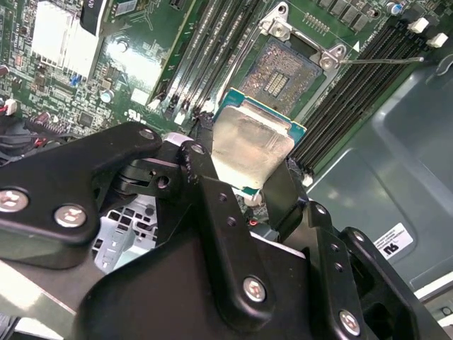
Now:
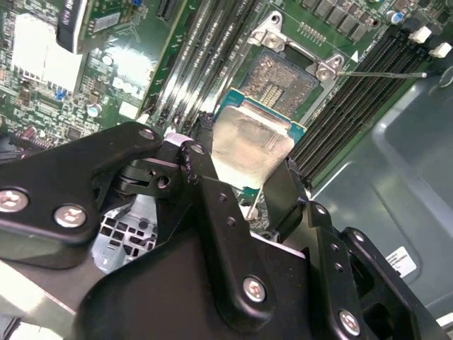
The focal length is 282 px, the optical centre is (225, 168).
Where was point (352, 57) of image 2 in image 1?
[353, 47]
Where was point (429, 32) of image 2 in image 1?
[427, 22]
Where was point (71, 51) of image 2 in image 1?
[94, 33]
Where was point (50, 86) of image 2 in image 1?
[65, 72]
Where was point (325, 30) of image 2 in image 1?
[329, 21]
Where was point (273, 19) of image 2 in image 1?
[280, 9]
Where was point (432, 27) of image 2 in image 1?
[430, 19]
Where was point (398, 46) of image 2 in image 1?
[398, 36]
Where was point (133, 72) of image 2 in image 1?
[145, 60]
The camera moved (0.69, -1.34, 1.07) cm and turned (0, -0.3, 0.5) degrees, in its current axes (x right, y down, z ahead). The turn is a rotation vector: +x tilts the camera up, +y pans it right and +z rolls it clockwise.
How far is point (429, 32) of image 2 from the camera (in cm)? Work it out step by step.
Same point in image 1: (427, 22)
Lens distortion: small
Without the rotation = (427, 22) rotated by (0, 0.3, -0.5) degrees = (428, 20)
Parallax in y = 20 - 32 = -12 px
Pixels from centre = 20 - 168 = -148 px
Depth = (focal length * move down - pixels from centre * move ahead) / parallax = (282 * (-1.34) - (-148) * 1.07) / (-12) = (-377.88 - (-158.36)) / (-12) = -219.52 / (-12) = 18.3 cm
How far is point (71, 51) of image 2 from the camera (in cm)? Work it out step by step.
Same point in image 1: (94, 33)
Lens distortion: small
Without the rotation = (94, 33) rotated by (0, 0.3, -0.5) degrees = (95, 34)
Parallax in x = 95 - 71 = 24 px
Pixels from centre = 95 - 225 = -130 px
Depth = (focal length * move right - pixels from centre * move ahead) / parallax = (282 * 0.69 - (-130) * 1.07) / 24 = (194.58 - (-139.1)) / 24 = 333.68 / 24 = 13.9 cm
